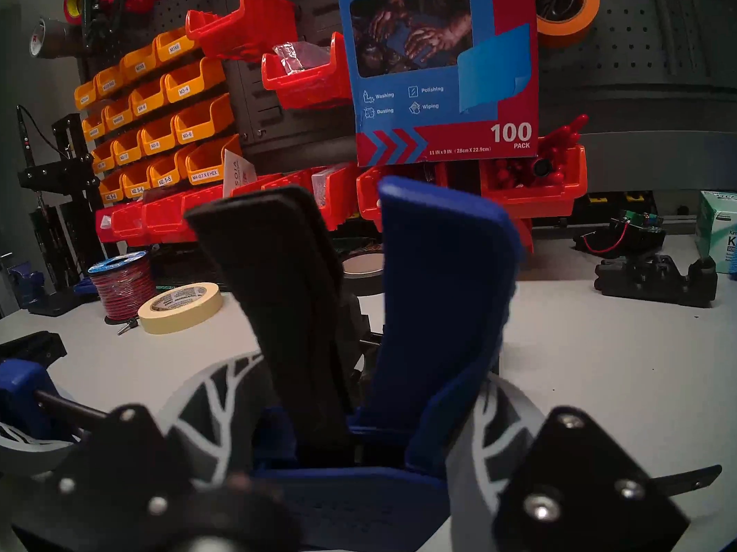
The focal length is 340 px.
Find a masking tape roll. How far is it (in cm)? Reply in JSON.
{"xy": [168, 319], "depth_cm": 41.6}
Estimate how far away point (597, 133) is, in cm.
40.2
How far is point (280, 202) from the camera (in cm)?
6.5
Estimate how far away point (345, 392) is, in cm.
9.4
